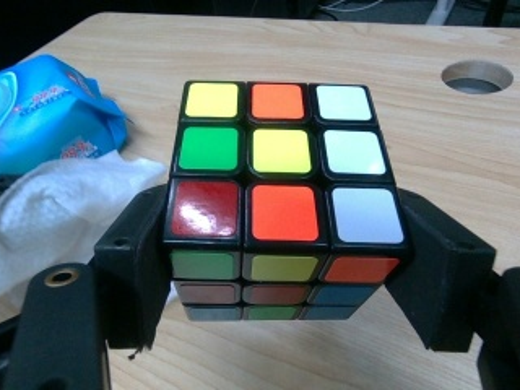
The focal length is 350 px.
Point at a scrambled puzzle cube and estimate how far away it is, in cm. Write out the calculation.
Position in the image: (286, 242)
Endpoints: (168, 200), (397, 200)
Apparent size = 397 - 168 = 229 px
Actual size: about 4.8 cm
Distance = focal length * actual size / apparent size = 350 * 4.8 / 229 = 7.3 cm
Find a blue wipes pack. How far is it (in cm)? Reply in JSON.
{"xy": [28, 116], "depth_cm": 25.4}
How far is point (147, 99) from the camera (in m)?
0.36
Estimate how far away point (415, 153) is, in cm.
24.3
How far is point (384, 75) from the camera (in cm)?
31.0
